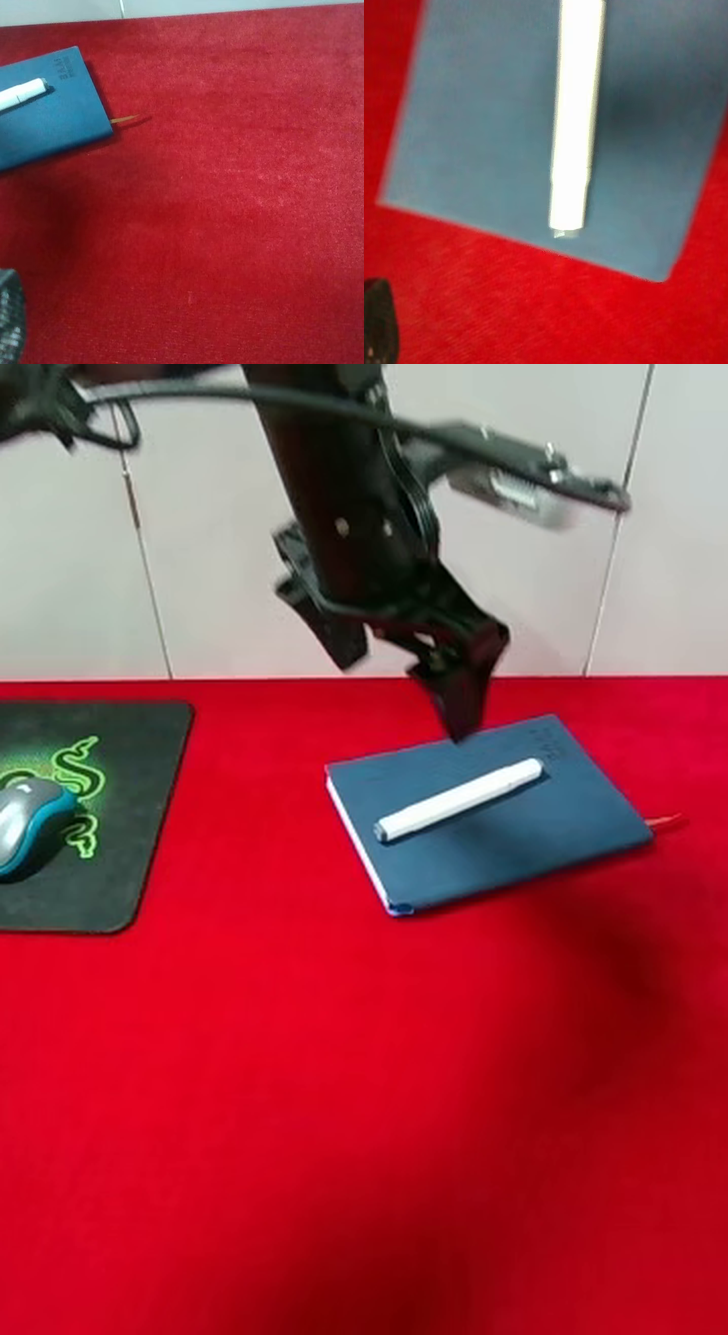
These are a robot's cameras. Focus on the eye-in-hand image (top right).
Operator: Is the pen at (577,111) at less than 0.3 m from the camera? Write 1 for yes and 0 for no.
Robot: 1
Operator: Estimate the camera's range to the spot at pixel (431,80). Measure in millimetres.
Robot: Roughly 251 mm
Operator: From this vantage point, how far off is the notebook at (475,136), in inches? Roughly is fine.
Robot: Roughly 10 in
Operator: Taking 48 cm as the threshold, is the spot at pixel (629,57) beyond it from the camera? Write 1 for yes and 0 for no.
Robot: 0
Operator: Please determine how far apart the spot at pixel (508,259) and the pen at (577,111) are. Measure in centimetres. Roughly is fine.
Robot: Roughly 10 cm
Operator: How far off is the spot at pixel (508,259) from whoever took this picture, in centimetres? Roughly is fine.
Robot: Roughly 28 cm
